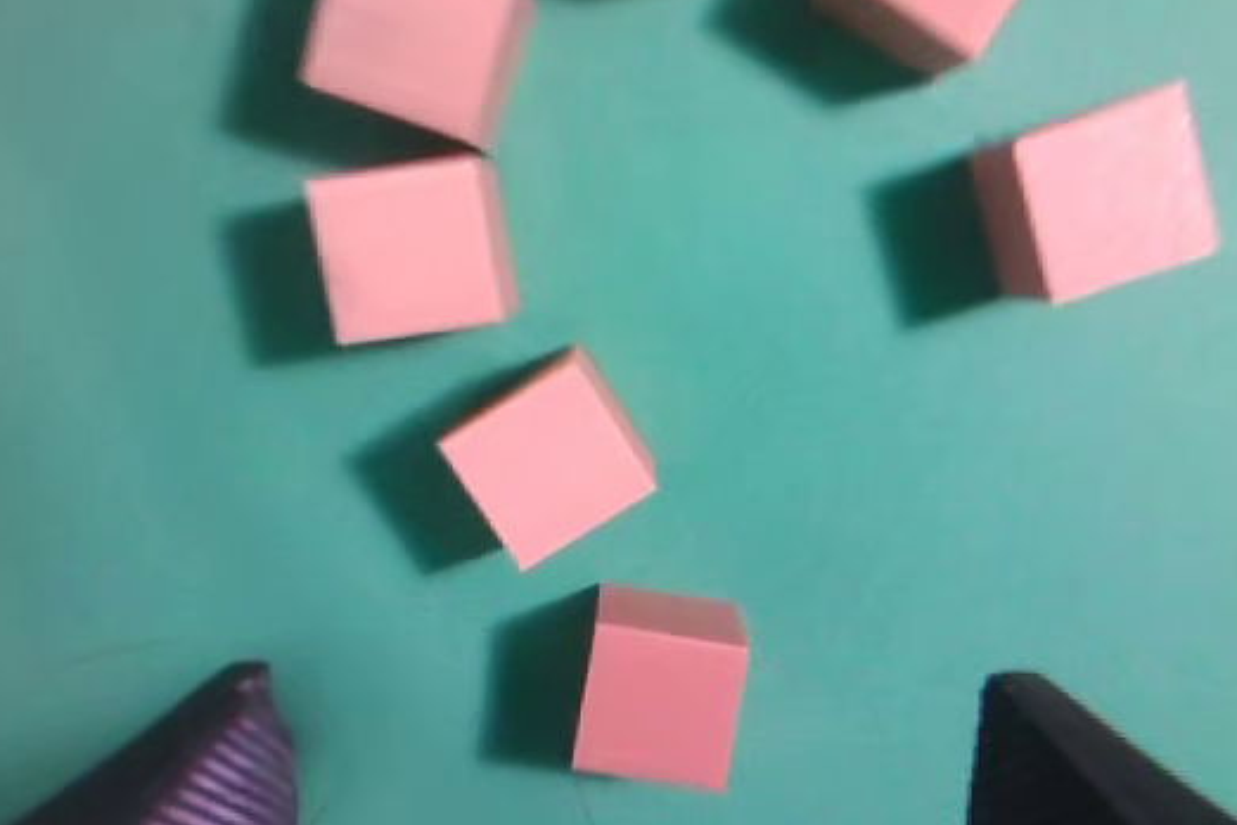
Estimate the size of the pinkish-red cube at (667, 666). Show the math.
Physical size ≈ 3.6 cm
Edges: (649, 781), (679, 596)
Size in pixels = √((679 − 649)² + (781 − 596)²) = 187 px
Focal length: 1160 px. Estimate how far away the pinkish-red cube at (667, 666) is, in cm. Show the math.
Distance = focal length × physical size ÷ size in pixels = 1160 × 3.6 ÷ 187 = 22.3 cm
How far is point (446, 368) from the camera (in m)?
0.24
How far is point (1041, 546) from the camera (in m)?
0.25
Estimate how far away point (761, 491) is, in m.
0.24
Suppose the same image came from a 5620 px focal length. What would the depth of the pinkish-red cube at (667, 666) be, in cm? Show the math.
Distance = focal length × physical size ÷ size in pixels = 5620 × 3.6 ÷ 187 = 108.2 cm
